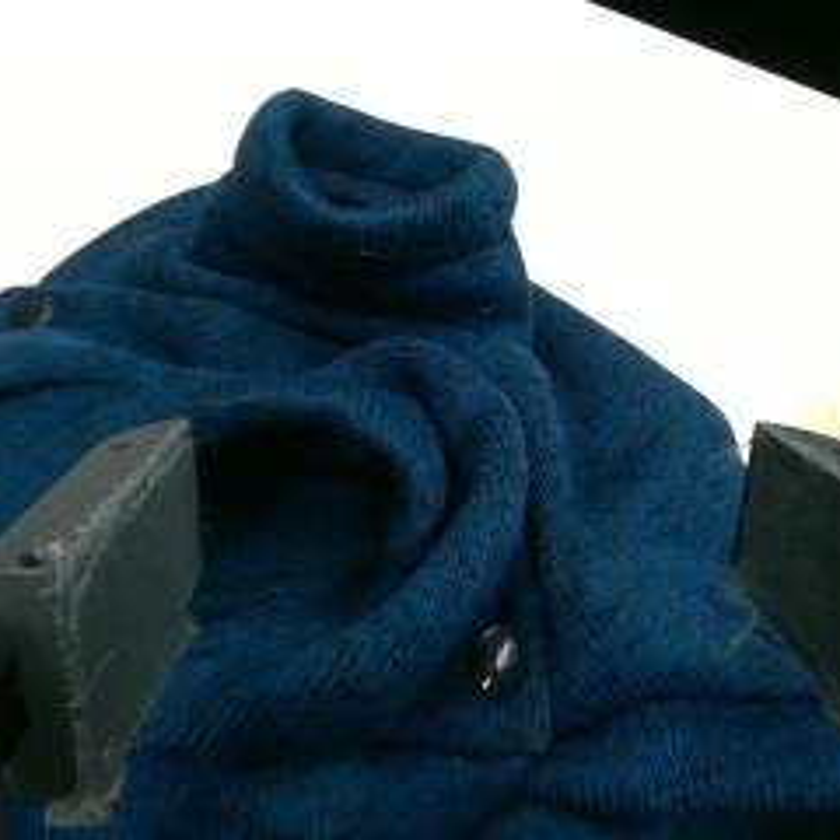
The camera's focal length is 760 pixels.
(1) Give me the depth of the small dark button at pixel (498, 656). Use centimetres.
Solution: Maybe 13.3cm.
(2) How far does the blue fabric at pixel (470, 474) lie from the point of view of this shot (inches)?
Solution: Its depth is about 5.5in.
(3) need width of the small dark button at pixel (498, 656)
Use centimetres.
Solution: Roughly 1.0cm.
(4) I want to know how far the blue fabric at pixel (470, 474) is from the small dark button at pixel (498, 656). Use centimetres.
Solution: Somewhere around 3.2cm.
